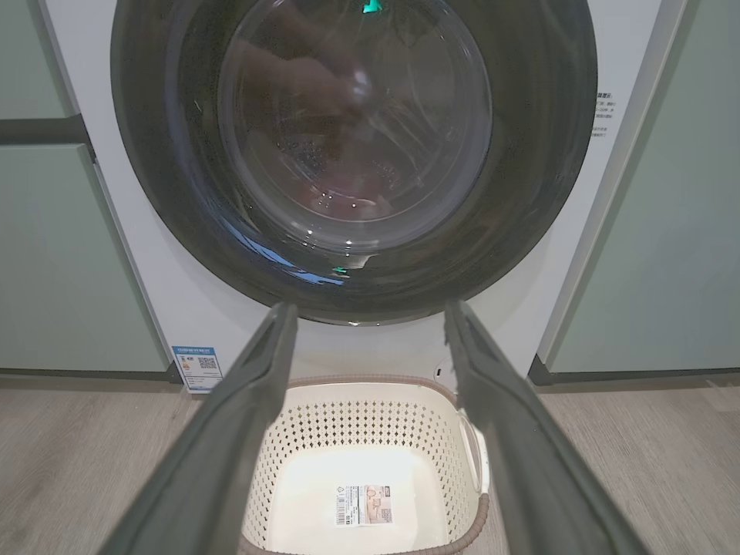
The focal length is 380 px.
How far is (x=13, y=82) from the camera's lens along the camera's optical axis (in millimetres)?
383

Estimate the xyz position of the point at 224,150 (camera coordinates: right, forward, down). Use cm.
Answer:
(-16.8, 43.6, -14.7)

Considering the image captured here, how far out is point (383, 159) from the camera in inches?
17.94

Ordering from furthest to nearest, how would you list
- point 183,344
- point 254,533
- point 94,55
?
1. point 183,344
2. point 254,533
3. point 94,55

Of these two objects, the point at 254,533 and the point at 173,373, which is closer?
the point at 254,533

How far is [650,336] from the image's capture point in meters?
0.61

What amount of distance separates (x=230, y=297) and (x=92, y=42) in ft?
1.09

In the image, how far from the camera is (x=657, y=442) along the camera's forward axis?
63.8 cm

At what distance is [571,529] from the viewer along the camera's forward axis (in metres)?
0.05

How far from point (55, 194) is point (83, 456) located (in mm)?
453

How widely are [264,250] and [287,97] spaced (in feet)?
0.61

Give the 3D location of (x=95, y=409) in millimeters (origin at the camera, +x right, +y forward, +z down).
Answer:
(-517, 719, 249)

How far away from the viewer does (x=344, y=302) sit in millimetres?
516

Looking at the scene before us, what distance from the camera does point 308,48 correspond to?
0.38 metres

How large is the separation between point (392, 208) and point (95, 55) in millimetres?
354

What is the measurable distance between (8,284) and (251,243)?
1.267ft

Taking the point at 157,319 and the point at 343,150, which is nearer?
the point at 343,150

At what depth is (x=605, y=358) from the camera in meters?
0.64

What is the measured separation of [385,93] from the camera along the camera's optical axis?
40.8cm

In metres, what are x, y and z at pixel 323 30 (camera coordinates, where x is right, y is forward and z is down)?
(-0.047, 0.373, -0.250)

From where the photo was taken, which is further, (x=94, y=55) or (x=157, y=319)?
(x=157, y=319)

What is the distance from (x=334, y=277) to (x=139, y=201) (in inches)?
10.14

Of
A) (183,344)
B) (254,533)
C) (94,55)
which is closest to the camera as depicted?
(94,55)
